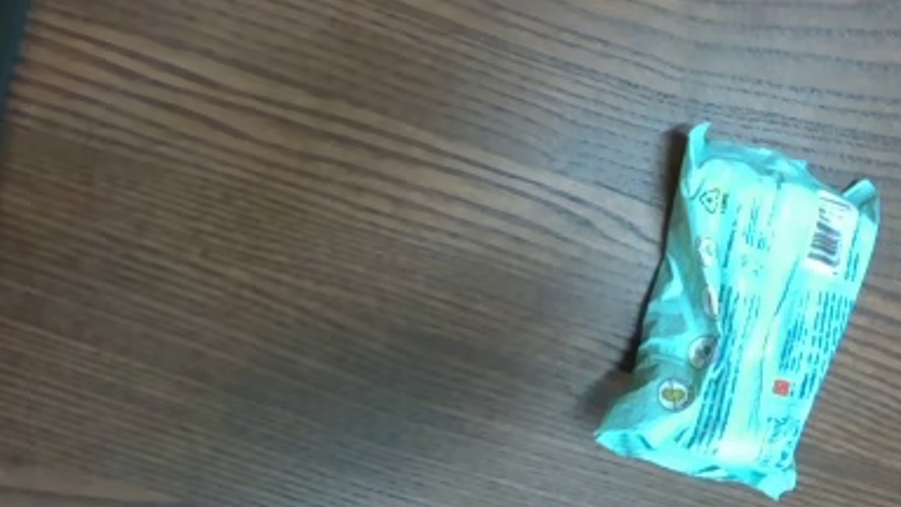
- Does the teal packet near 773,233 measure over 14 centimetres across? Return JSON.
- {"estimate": false}
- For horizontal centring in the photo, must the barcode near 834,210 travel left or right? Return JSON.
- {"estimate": "left"}
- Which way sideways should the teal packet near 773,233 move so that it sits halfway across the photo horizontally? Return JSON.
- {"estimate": "left"}
